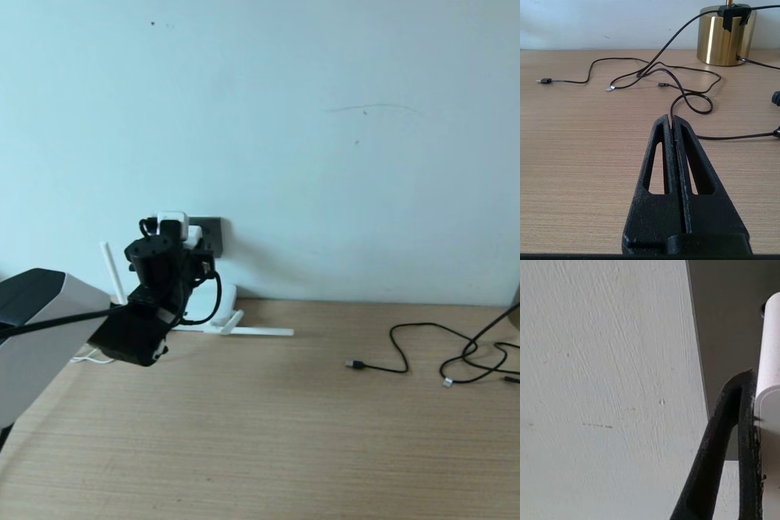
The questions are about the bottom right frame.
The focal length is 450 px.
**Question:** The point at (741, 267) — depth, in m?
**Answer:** 0.130 metres.

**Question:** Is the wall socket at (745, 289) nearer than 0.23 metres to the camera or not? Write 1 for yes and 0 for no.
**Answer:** 1

